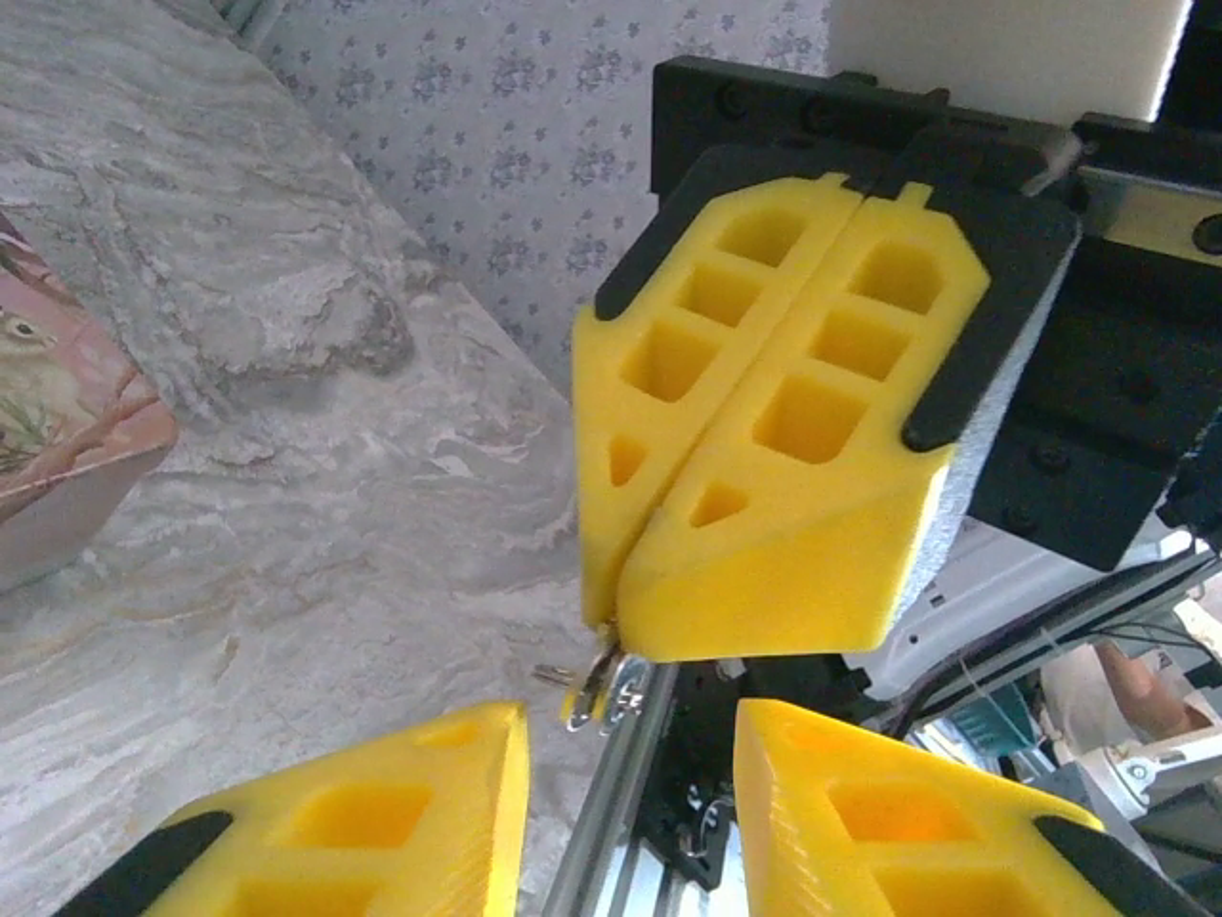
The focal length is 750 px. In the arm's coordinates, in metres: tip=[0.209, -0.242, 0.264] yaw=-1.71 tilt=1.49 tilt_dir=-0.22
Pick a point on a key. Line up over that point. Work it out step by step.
Key: pixel (604, 682)
Where the gripper would land: (630, 741)
Offset right in the image ≈ -0.009 m
Offset up in the image ≈ 0.001 m
Image right, in the arm's axes = (cos(yaw), sin(yaw)) = (cos(-1.71), sin(-1.71)) = (-0.139, -0.990)
Image up, in the arm's axes = (-sin(yaw), cos(yaw)) = (0.990, -0.139)
Move = offset right * image right + offset up * image up = -0.009 * (-0.139, -0.990) + 0.001 * (0.990, -0.139) = (0.002, 0.009) m
Target = tip + move = (0.209, -0.242) + (0.002, 0.009) = (0.211, -0.233) m
Length of the move = sqrt(0.002^2 + 0.009^2) = 0.009 m
Lined up already (within 0.02 m)? 0.009 < 0.02, so yes
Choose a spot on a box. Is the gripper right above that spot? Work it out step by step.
Box: pixel (58, 440)
Where the gripper would land: (630, 741)
Offset right in the image ≈ -0.106 m
Offset up in the image ≈ 0.147 m
Image right, in the arm's axes = (cos(yaw), sin(yaw)) = (cos(-1.71), sin(-1.71)) = (-0.139, -0.990)
Image up, in the arm's axes = (-sin(yaw), cos(yaw)) = (0.990, -0.139)
Move = offset right * image right + offset up * image up = -0.106 * (-0.139, -0.990) + 0.147 * (0.990, -0.139) = (0.160, 0.085) m
Target = tip + move = (0.209, -0.242) + (0.160, 0.085) = (0.369, -0.157) m
Length of the move = sqrt(0.160^2 + 0.085^2) = 0.181 m
Lined up (within 0.02 m)? 0.181 >= 0.02, so no
